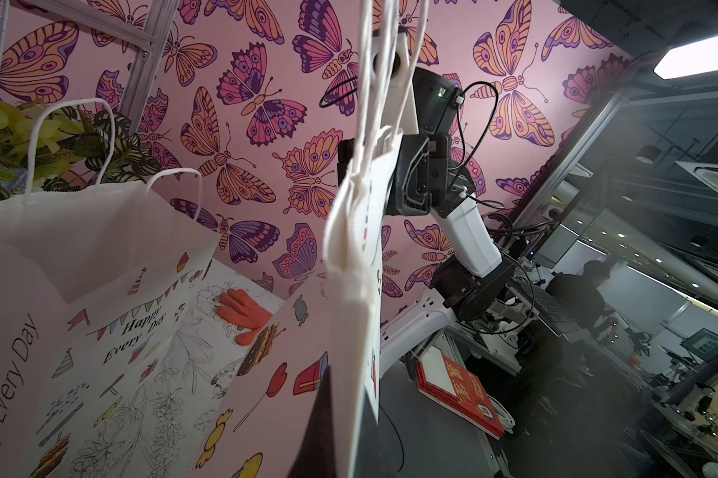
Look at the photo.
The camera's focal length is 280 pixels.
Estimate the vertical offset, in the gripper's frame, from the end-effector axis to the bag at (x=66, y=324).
It's 8.0 centimeters down.
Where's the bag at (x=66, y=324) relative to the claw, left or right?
The bag at (x=66, y=324)? left.
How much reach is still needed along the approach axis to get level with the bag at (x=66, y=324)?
Something like 10.3 centimeters.
